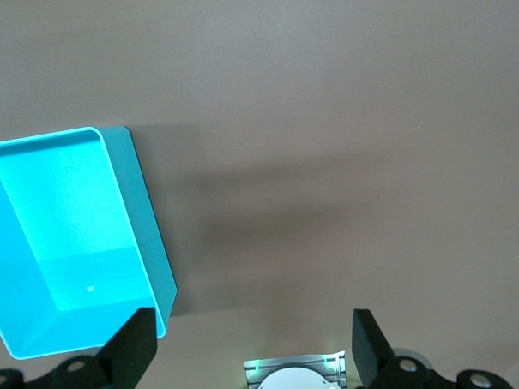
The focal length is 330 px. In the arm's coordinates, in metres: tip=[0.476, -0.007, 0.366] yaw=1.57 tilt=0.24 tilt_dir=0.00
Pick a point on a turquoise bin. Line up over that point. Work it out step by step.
Turquoise bin: pixel (137, 213)
Where the gripper would land: (269, 152)
Error right in the picture ≈ -0.185 m
Error up in the picture ≈ -0.064 m
Picture right, in the arm's axes = (cos(yaw), sin(yaw)) = (cos(1.57), sin(1.57)) = (0.001, 1.000)
Picture up, in the arm's axes = (-sin(yaw), cos(yaw)) = (-1.000, 0.001)
Move = error right × picture right + error up × picture up = -0.185 × (0.001, 1.000) + (-0.064) × (-1.000, 0.001) = (0.064, -0.185) m
New position = tip + move = (0.476, -0.007) + (0.064, -0.185) = (0.540, -0.192) m
Length of the move = √(0.064² + (-0.185)²) = 0.196 m
Already lined up (within 0.02 m)? 0.196 ≥ 0.02, so no
